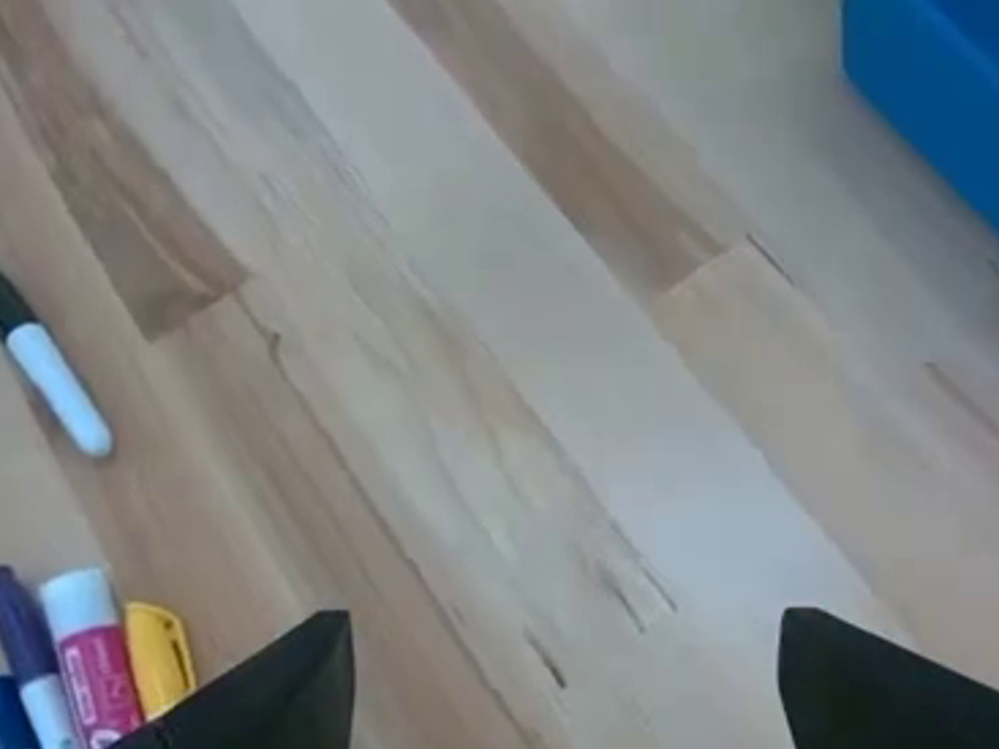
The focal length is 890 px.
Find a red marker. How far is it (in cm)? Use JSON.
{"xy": [83, 616], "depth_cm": 24.5}
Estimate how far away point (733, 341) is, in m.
0.256
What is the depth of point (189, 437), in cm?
27.4
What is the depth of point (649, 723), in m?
0.233
